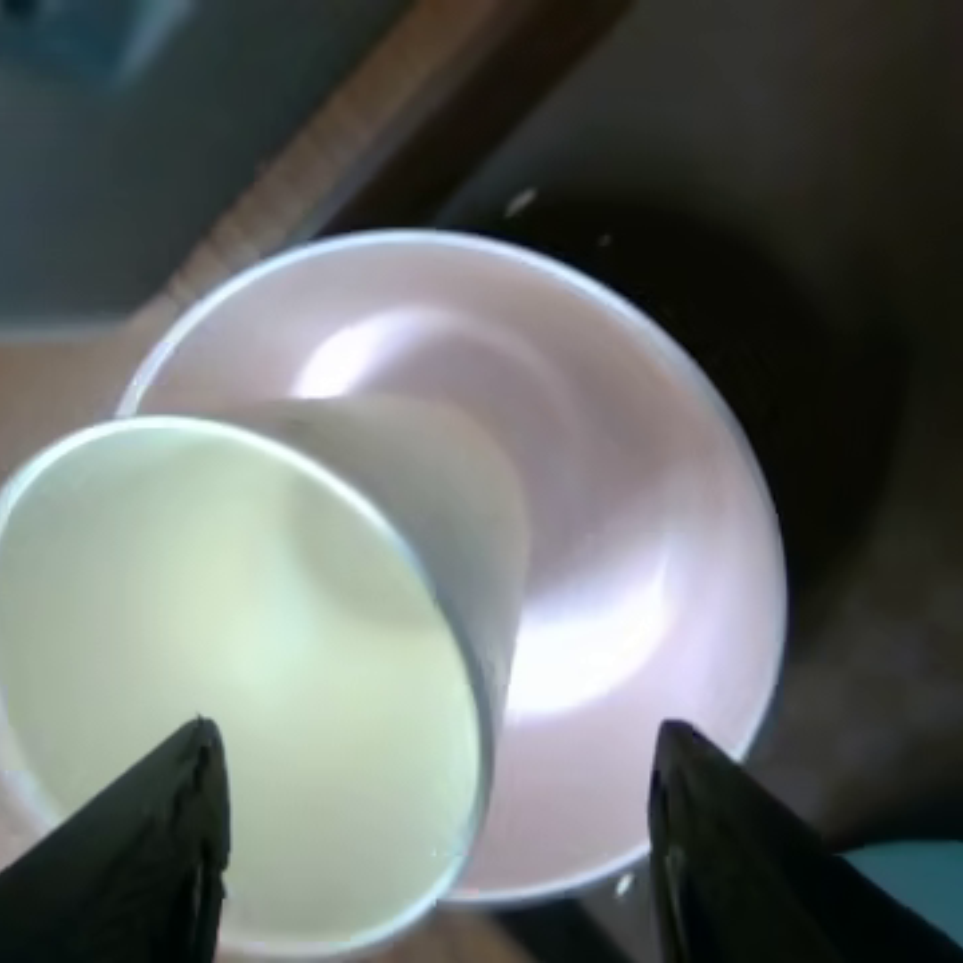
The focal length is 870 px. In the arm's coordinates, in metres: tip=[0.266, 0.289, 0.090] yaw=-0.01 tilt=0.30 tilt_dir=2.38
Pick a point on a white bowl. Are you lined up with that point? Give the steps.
White bowl: pixel (624, 589)
Where the gripper would land: (523, 561)
Error right in the picture ≈ 0.020 m
Error up in the picture ≈ -0.003 m
Picture right, in the arm's axes = (cos(yaw), sin(yaw)) = (cos(-0.01), sin(-0.01)) = (1.000, -0.010)
Picture up, in the arm's axes = (-sin(yaw), cos(yaw)) = (0.010, 1.000)
Move = error right × picture right + error up × picture up = 0.020 × (1.000, -0.010) + (-0.003) × (0.010, 1.000) = (0.020, -0.003) m
Goal = tip + move = (0.266, 0.289) + (0.020, -0.003) = (0.286, 0.286) m
Distance to move = √(0.020² + (-0.003)²) = 0.02022 m
Lined up (within 0.02 m)? 0.02022 ≥ 0.02, so no
